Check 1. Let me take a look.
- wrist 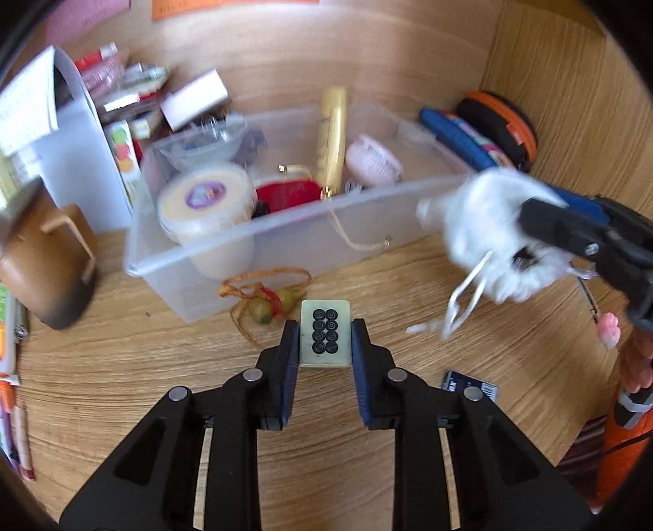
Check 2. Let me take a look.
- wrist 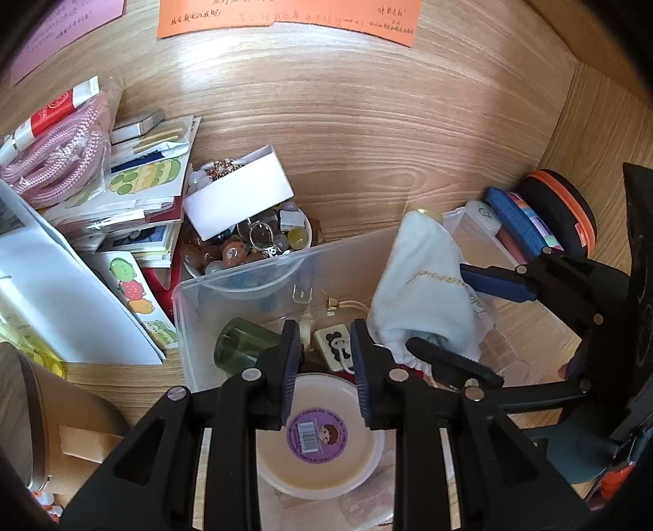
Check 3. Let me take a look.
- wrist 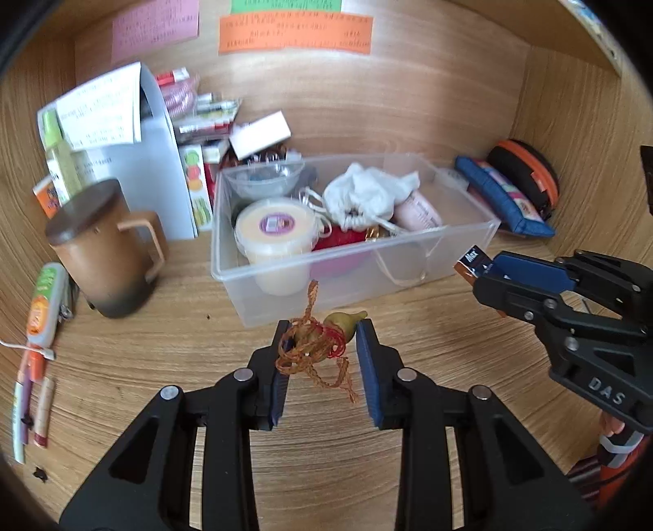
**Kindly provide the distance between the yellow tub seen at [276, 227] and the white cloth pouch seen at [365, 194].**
Around 89 millimetres

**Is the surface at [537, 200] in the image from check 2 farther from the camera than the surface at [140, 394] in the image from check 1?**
Yes

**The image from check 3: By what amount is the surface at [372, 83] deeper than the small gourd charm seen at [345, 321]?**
Around 174 millimetres

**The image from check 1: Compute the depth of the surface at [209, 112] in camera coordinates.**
Around 220 millimetres

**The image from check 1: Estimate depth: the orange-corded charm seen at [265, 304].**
Around 154 millimetres

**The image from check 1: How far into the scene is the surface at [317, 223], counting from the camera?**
Around 138 millimetres

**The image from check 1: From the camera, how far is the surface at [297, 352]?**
Around 106 millimetres

